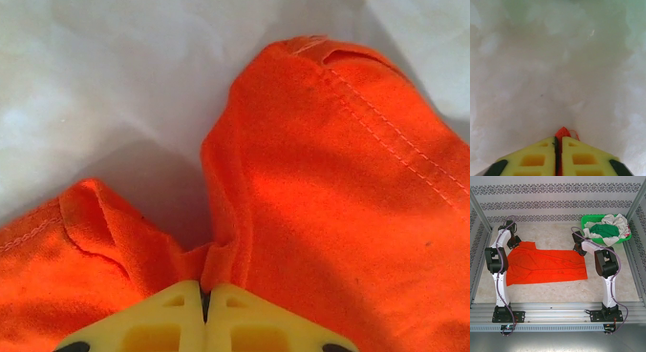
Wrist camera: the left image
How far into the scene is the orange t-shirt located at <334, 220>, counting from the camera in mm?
133
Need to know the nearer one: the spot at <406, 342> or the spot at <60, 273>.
spot at <60, 273>
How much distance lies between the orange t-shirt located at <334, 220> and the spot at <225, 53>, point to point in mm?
67
